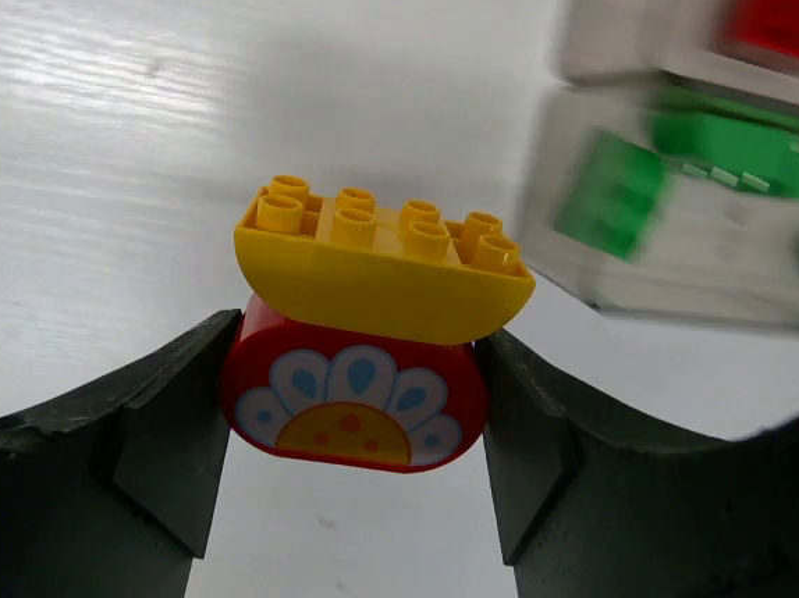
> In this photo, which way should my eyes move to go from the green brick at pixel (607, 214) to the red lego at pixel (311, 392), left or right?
left
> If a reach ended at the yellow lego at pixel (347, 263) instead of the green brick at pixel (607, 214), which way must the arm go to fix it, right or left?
right
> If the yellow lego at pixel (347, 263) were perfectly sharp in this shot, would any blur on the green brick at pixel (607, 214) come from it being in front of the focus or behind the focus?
behind the focus
